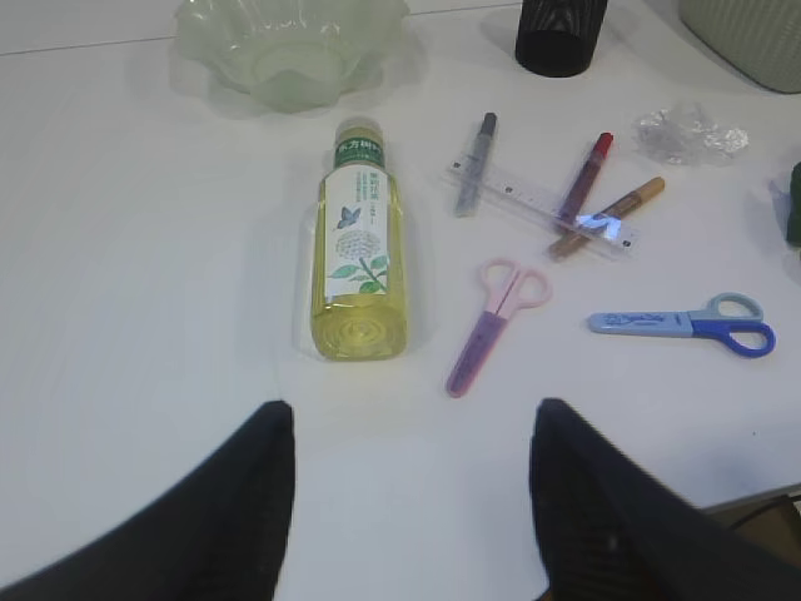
(1) how far is the yellow bottle at (357,257) in front of gripper along the direction its pointing
Measure in meters.
Solution: 0.265m
(2) Camera view: the yellow bottle at (357,257) left or right of the gripper?
Solution: left
